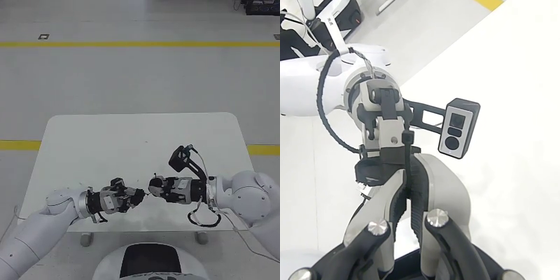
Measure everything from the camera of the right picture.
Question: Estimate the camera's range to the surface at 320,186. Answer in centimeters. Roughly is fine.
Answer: roughly 169 centimeters

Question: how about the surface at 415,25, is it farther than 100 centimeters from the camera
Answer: yep

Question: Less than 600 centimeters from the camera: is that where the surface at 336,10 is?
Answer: yep

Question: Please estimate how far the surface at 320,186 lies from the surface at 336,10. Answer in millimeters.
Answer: roughly 2088 millimeters

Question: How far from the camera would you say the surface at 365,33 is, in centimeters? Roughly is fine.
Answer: roughly 268 centimeters

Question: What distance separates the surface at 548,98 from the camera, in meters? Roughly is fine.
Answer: roughly 0.45 meters

